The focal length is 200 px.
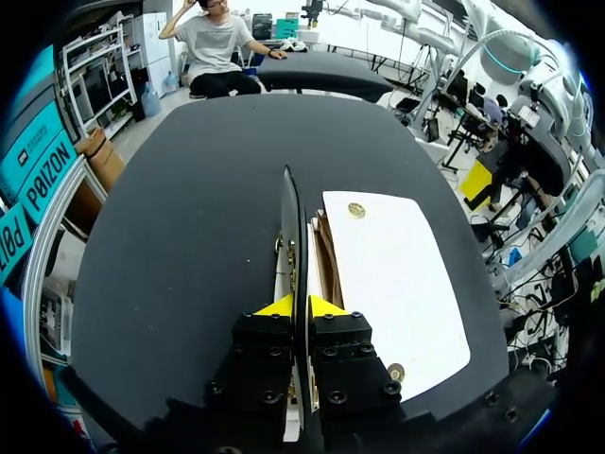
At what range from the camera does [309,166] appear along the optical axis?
0.313 m

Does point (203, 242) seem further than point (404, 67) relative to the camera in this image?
No

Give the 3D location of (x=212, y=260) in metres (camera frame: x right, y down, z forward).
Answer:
(-0.103, 0.041, 0.211)

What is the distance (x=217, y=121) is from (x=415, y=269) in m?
0.477

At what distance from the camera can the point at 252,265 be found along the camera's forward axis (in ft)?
0.700

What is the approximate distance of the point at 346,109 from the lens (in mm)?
478

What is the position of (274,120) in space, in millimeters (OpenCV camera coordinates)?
(-62, -233, 402)

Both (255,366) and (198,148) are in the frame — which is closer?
(255,366)

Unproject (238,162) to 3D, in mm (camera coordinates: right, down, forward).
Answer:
(-106, -104, 310)

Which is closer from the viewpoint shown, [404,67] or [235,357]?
[235,357]

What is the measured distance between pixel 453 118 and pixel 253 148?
4.320 metres

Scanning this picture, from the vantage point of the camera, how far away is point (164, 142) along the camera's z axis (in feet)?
1.141

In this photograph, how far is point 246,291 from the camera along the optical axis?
196mm

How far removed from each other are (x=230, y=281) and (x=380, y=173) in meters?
0.288

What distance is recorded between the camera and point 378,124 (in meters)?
0.443

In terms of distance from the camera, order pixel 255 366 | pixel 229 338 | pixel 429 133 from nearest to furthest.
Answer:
pixel 255 366 < pixel 229 338 < pixel 429 133

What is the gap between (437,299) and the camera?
137mm

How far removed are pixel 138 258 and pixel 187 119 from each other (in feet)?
1.290

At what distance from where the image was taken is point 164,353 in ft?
0.466

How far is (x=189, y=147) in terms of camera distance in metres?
0.334

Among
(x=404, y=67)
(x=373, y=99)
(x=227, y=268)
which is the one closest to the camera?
(x=227, y=268)

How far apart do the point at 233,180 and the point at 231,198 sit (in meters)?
0.036

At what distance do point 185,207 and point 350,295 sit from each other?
24.4cm
